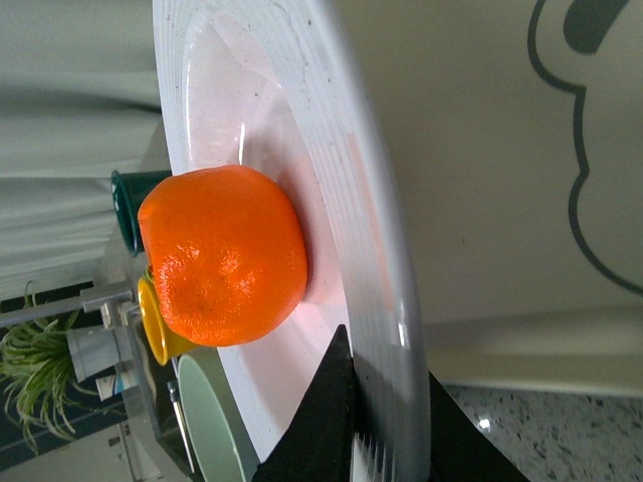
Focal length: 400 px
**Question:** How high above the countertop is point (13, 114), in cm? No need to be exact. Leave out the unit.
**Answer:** 9

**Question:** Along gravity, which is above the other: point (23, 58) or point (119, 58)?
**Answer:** point (23, 58)

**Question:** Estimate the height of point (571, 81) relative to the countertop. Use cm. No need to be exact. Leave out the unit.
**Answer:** 0

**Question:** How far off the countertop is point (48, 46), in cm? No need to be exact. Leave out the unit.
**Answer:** 7

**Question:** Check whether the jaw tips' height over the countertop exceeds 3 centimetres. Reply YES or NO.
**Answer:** YES.

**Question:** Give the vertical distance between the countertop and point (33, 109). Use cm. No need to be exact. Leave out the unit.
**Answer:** 8

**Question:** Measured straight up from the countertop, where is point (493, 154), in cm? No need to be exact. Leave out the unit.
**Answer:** 0

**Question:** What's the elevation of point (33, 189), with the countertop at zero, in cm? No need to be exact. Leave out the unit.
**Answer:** 8

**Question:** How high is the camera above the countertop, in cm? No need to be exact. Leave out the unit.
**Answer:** 12

